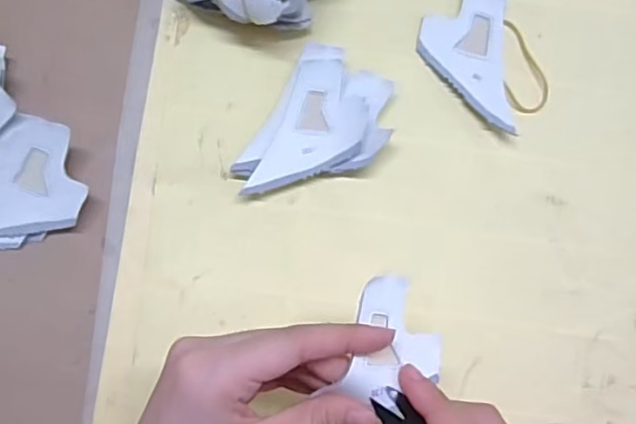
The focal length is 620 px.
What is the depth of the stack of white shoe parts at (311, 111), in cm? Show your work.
Endpoints: (339, 49), (246, 197)
Physical size ~ 9.7 cm
Size in pixels = sqrt((339 - 246)**2 + (197 - 49)**2) = 175 px
Depth = focal length * physical size / size in pixels = 620 * 9.7 / 175 = 34.4 cm
